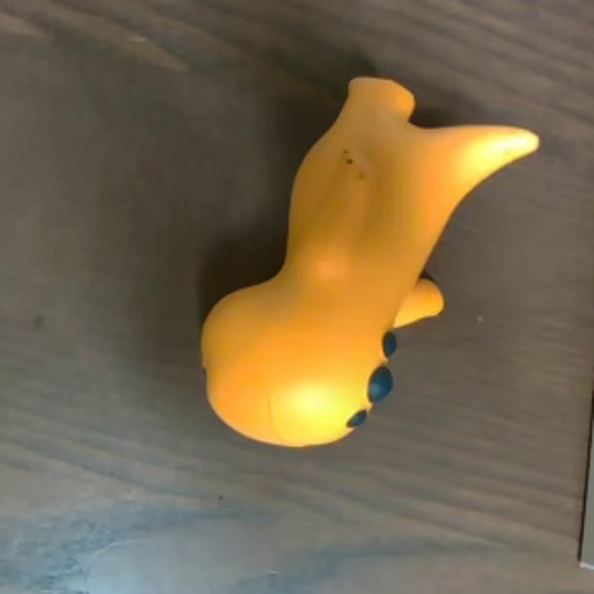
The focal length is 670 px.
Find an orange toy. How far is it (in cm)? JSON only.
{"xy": [298, 330], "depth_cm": 22.2}
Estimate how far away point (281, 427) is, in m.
0.230
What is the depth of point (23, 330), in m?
0.271
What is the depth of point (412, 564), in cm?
28.5
